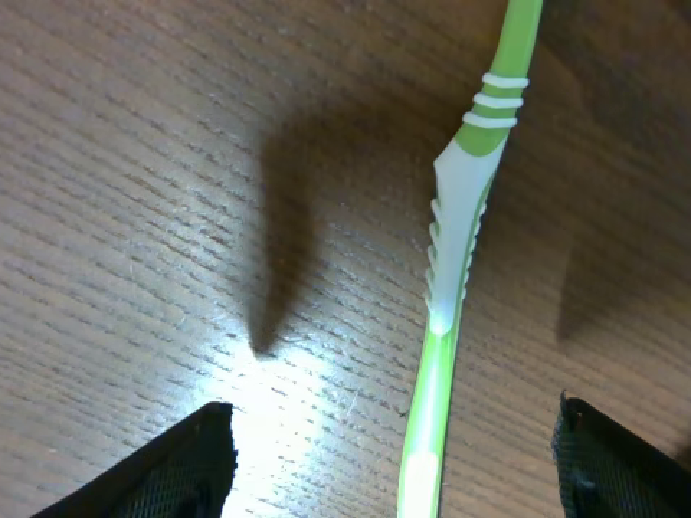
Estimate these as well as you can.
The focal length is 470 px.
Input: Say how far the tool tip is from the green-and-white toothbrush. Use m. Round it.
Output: 0.05m
